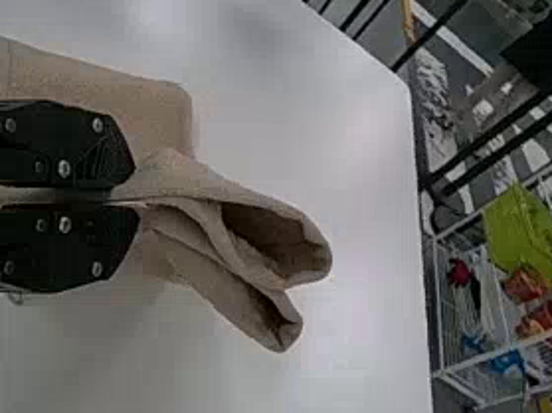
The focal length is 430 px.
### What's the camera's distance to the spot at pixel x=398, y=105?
Somewhere near 32.9 in.

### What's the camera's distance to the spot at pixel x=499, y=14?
Somewhere near 316.9 in.

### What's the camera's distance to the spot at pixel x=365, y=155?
Somewhere near 25.8 in.

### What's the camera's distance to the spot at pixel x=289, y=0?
Somewhere near 32.6 in.

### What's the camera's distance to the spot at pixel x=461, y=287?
Somewhere near 75.3 in.

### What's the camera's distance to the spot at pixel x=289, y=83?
Somewhere near 25.5 in.

